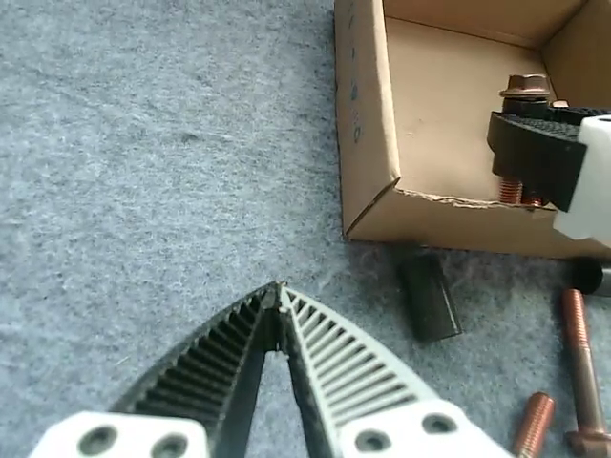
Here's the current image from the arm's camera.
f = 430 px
**If this photo were printed on thin paper and viewed from the front, which side would the short bolt at pixel x=532, y=424 be on, right or left?**
right

**If you ran np.flipud on the photo, which side would the long bolt at pixel x=579, y=363 appear on, left or right?**
right

**Which vertical edge of the frame is the closest one to the short bolt at pixel x=532, y=424, left or right?**
right

